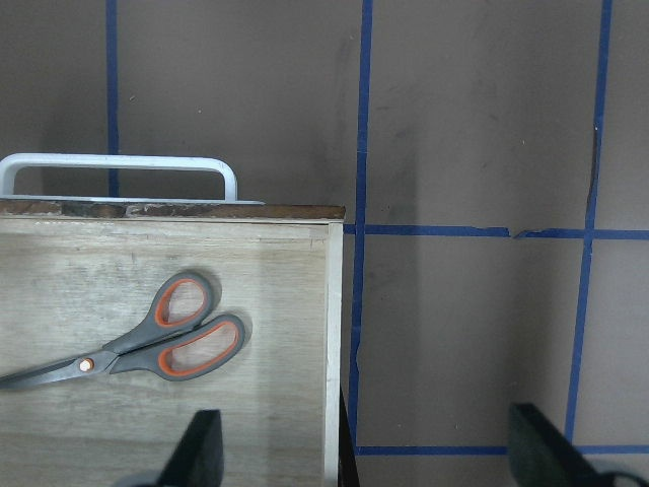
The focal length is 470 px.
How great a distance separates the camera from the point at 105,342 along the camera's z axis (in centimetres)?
36.5

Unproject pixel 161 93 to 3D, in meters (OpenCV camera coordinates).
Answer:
(-0.158, -0.146, 0.452)

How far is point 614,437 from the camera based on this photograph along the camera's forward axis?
517mm

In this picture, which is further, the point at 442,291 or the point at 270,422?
the point at 442,291

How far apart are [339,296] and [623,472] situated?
435 millimetres

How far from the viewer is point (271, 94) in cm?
45.6

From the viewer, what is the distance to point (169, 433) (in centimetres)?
36.8

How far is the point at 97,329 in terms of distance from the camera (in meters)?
0.365

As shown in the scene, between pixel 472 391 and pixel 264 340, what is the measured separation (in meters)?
0.257

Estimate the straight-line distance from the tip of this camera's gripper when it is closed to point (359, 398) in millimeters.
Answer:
355

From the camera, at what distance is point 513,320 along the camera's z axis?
1.625 feet

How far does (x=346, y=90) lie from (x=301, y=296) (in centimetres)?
21.3

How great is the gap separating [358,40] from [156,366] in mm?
344

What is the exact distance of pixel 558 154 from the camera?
1.556ft

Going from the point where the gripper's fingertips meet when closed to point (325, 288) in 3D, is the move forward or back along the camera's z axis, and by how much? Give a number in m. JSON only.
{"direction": "forward", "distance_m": 0.204}

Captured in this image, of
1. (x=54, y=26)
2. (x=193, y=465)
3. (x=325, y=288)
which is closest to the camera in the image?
(x=193, y=465)

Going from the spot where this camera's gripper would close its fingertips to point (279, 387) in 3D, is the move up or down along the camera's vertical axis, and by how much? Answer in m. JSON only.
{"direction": "down", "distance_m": 0.054}

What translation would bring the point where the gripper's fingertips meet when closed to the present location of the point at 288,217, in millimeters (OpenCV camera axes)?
(-37, -76, 148)

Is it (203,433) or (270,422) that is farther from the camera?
(270,422)

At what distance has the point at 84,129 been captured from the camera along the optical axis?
17.85 inches

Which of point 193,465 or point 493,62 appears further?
point 493,62

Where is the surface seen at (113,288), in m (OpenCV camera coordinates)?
(-0.165, 0.034, 0.365)

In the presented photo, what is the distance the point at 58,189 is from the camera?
0.460 m

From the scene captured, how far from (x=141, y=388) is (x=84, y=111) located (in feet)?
0.884

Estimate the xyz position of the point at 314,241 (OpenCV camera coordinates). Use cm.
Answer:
(-0.9, -0.3, 37.2)

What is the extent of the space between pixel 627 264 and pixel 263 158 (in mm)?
393

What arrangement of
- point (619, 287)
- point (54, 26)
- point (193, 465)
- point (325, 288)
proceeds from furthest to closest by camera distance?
point (619, 287)
point (54, 26)
point (325, 288)
point (193, 465)
